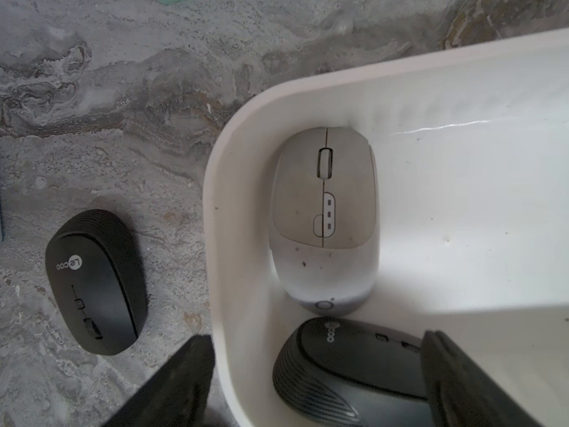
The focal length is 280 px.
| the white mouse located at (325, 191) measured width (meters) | 0.059 |
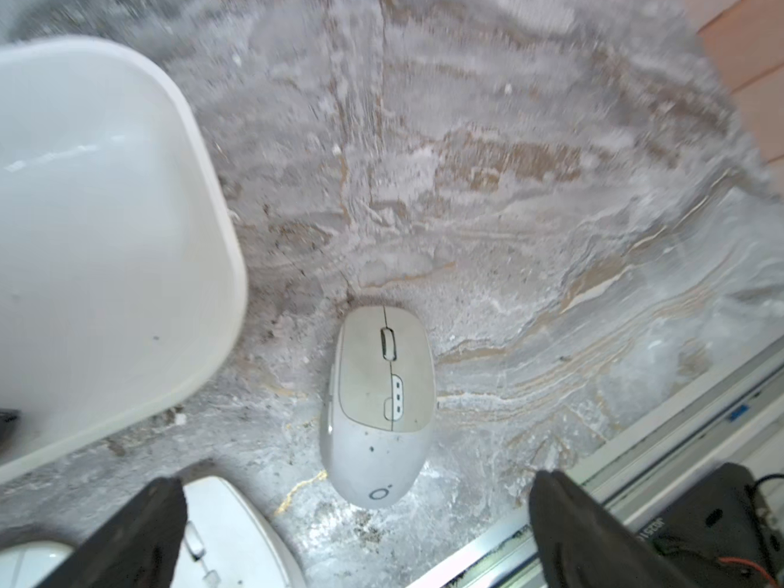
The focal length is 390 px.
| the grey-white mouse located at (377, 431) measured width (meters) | 0.061 |
